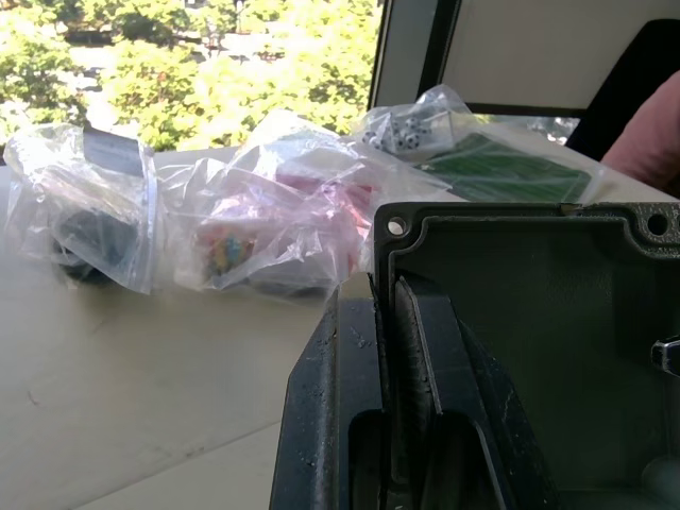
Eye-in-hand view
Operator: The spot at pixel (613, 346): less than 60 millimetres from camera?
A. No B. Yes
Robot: A. No
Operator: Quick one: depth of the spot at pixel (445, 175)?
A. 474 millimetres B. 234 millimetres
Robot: A. 474 millimetres
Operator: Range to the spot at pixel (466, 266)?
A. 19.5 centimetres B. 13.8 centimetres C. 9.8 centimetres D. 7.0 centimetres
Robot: C. 9.8 centimetres
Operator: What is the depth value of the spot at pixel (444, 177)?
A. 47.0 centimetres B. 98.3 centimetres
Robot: A. 47.0 centimetres
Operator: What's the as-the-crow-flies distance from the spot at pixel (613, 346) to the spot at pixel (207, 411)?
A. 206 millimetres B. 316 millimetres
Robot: A. 206 millimetres
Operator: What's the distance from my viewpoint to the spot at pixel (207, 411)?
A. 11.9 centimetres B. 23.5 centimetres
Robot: B. 23.5 centimetres
